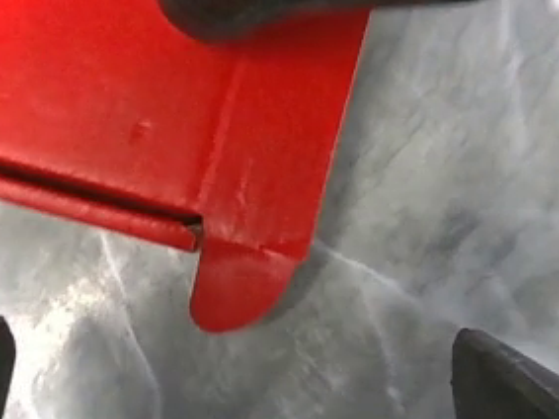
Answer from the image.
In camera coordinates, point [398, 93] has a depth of 7.6 in.
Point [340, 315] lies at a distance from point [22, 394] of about 3.1 in.
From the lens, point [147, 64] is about 6.5 in away.
